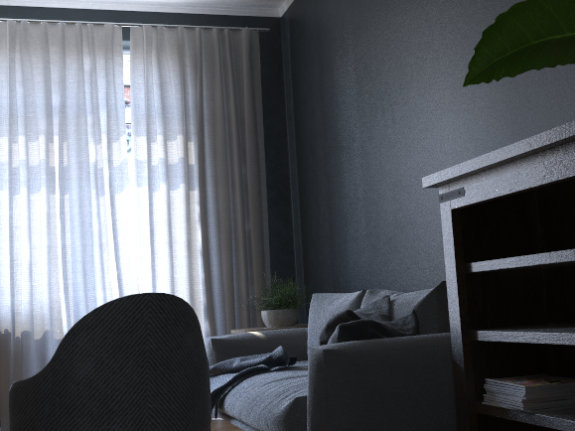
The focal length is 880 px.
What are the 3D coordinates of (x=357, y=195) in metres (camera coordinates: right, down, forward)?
(0.42, -0.12, 5.24)

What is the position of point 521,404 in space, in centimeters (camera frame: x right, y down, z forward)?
(71, 58, 266)

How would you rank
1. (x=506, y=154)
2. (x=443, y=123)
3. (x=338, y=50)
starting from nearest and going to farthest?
1. (x=506, y=154)
2. (x=443, y=123)
3. (x=338, y=50)

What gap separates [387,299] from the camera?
386 cm

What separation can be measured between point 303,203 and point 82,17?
2.07m

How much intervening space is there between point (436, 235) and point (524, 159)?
1.64 m

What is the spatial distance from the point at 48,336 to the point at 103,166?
46.8 inches

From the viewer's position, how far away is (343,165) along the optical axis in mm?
5472

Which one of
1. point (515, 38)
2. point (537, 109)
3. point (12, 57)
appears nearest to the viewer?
point (515, 38)

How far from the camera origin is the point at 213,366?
4706mm

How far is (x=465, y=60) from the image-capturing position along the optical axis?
382cm

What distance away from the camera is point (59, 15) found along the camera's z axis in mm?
6355

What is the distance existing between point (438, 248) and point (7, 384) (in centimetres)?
316

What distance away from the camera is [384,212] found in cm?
482

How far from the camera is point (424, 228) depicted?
4310 mm

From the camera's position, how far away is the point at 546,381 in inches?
108

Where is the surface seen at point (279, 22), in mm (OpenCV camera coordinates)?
(-60, -1492, 6778)

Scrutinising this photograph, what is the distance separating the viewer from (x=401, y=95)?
4.53 metres

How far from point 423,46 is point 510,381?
1.97 meters

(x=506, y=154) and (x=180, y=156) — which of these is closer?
(x=506, y=154)

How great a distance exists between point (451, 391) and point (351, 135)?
2468 millimetres

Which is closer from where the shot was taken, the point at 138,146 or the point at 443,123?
the point at 443,123
